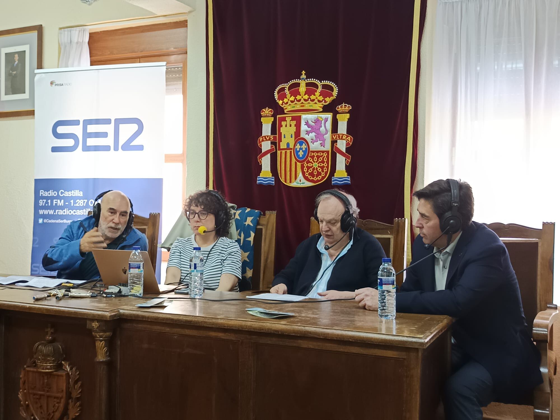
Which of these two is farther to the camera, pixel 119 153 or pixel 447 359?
pixel 119 153

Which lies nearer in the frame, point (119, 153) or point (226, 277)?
point (226, 277)

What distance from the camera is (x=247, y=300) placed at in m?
2.16

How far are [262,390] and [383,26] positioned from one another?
2.36 meters

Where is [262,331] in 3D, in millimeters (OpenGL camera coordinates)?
(-56, -386, -1667)

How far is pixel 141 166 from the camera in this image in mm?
3789

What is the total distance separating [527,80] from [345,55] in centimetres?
106

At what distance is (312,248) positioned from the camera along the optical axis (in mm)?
2604

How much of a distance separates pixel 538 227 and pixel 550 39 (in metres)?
1.03

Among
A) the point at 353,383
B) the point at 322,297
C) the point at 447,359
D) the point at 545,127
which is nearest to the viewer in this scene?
the point at 353,383

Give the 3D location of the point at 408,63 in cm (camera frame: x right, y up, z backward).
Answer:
(77, 87, -313)

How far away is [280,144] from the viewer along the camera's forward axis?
3477 millimetres

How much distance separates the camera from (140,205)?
12.4ft

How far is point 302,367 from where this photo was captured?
1.62 metres

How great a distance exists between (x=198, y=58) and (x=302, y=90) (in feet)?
2.86

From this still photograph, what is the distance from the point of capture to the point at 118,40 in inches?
164

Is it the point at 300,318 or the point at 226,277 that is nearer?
the point at 300,318

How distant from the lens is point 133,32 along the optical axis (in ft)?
13.5

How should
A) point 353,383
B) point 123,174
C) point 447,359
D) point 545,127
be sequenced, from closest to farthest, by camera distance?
point 353,383, point 447,359, point 545,127, point 123,174

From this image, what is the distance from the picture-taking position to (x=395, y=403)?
1.49 metres

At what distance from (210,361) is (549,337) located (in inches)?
51.5

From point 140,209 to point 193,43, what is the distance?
1.25 metres

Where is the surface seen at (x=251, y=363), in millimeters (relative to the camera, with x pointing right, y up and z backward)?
(-91, -496, -1694)
